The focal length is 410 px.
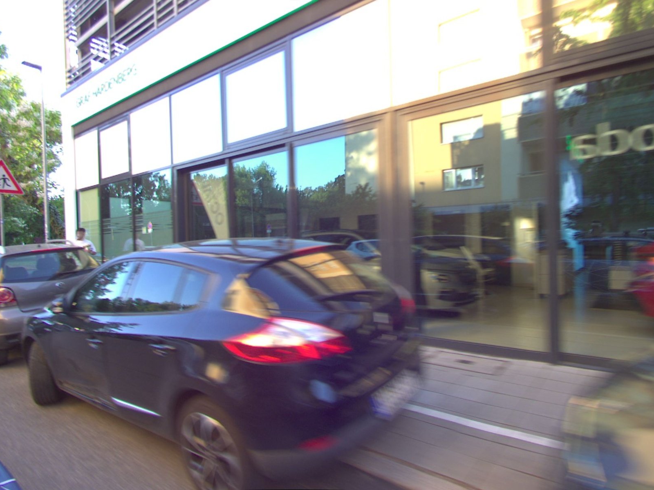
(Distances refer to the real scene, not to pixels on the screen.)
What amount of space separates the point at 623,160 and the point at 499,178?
14.0 m

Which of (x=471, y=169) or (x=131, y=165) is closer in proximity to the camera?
(x=471, y=169)

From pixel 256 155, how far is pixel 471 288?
13.5 feet

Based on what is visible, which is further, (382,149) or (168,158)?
(168,158)

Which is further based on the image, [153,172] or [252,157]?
[153,172]

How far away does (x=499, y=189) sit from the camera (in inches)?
185

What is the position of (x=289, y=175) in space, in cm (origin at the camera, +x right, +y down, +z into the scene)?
(-60, -106, 638)

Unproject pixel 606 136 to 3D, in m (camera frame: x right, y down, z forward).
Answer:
(10.15, -3.84, 15.65)

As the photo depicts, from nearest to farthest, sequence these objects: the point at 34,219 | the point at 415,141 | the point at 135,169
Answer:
the point at 415,141
the point at 135,169
the point at 34,219

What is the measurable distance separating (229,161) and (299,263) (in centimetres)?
579

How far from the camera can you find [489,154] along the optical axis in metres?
4.73

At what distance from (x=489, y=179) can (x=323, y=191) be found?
10470 mm

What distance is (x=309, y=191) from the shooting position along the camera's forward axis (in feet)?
49.6

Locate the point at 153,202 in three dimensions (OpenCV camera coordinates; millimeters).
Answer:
(-21925, -5211, 49866)

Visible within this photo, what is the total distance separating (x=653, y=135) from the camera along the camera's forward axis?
60.3 feet

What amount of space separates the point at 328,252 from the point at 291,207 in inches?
145

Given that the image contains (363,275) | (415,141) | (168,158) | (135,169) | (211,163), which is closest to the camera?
(363,275)

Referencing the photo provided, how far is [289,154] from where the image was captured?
6.44 meters

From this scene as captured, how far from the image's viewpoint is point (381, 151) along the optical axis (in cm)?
547

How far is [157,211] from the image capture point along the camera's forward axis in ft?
140

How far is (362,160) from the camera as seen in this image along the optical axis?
1137 inches

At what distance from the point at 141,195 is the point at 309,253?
52.3 metres

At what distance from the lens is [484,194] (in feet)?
15.7
